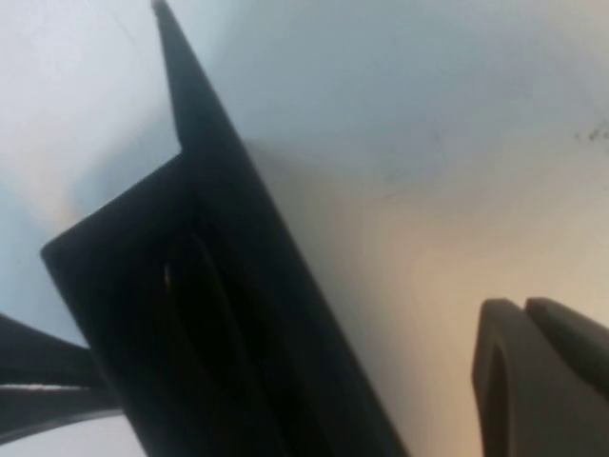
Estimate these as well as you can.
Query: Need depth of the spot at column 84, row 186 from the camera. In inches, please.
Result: Its depth is about 9.5 in.
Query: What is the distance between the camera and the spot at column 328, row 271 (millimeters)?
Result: The depth is 201 mm.
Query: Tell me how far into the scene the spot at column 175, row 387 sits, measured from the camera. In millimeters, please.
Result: Close to 187 mm.
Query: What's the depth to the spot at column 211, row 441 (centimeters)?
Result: The depth is 18.5 cm.
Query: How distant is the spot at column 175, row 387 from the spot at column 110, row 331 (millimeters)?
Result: Approximately 28 mm.
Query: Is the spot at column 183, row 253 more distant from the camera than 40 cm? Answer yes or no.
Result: no
